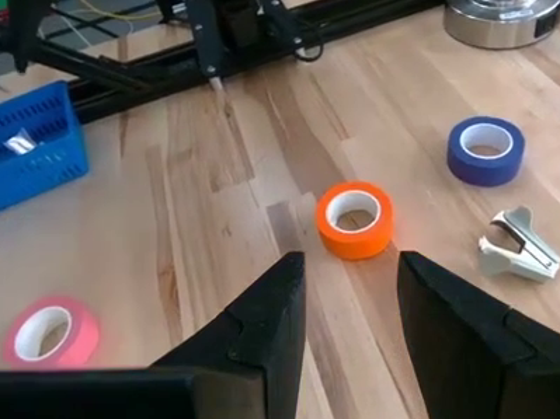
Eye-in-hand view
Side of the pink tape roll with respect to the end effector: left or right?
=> left
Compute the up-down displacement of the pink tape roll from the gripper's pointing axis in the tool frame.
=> 6.0 inches down
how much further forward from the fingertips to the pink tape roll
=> 7.7 inches
